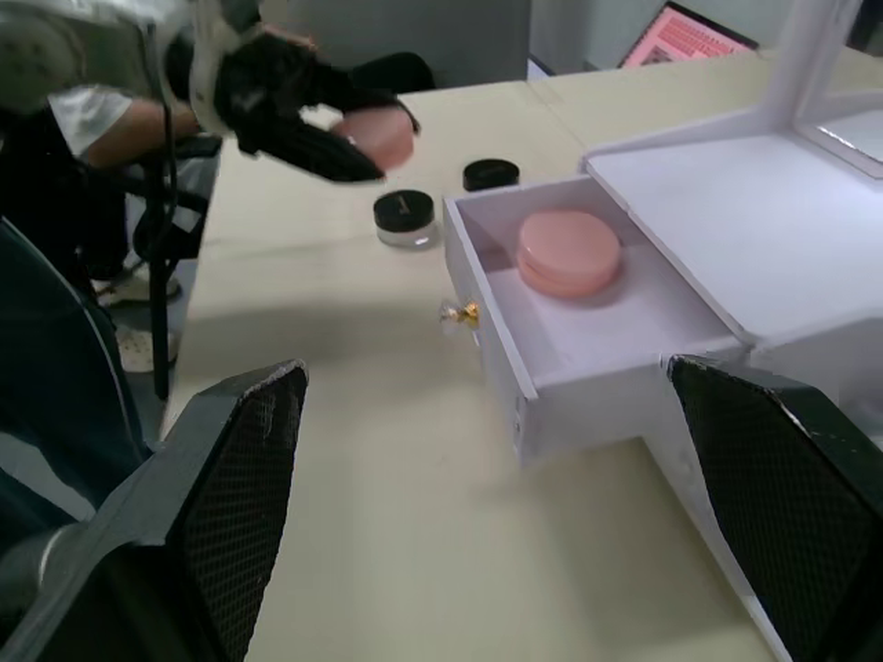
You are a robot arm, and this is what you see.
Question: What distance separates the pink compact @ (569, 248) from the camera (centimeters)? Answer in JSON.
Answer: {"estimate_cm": 28.3}

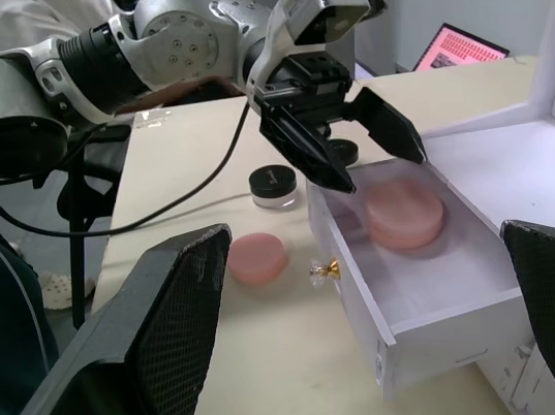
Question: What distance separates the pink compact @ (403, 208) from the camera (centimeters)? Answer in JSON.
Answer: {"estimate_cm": 28.0}

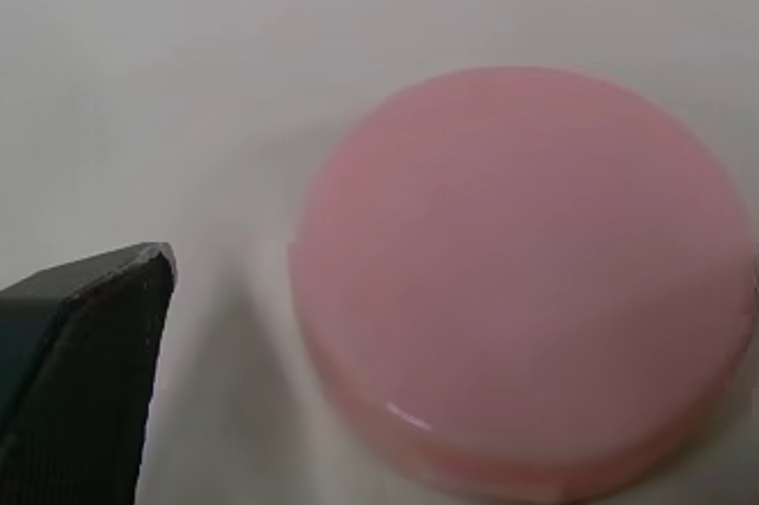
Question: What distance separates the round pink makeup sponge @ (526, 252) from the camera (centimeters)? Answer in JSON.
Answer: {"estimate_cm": 9.6}

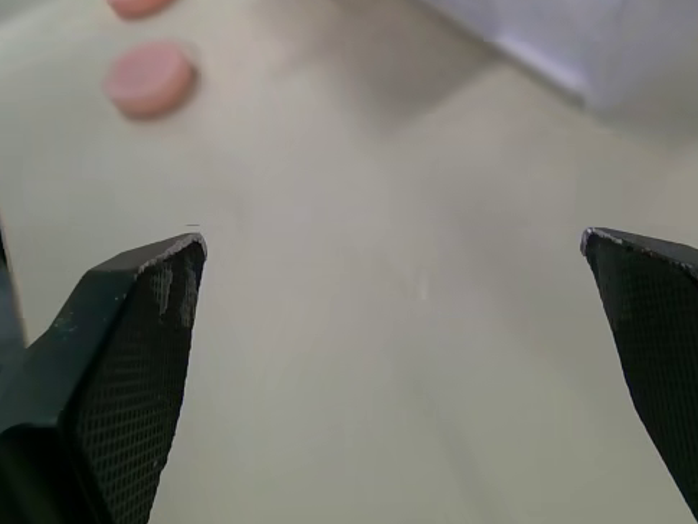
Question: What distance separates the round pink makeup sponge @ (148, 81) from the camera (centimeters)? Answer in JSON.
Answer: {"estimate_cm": 33.2}

